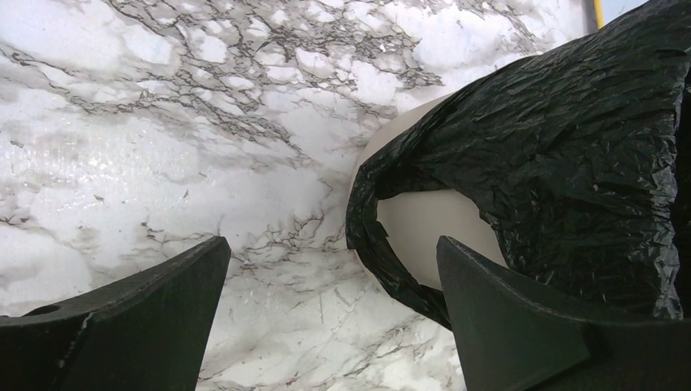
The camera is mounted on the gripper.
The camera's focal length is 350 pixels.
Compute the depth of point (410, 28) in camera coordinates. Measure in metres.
0.384 m

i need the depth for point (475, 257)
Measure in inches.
4.5 in

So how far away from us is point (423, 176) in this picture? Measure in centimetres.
21.5 cm

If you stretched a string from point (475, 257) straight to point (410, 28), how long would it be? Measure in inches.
13.4 in

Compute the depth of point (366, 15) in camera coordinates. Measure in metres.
0.354 m

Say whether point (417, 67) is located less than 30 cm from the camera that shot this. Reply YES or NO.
NO

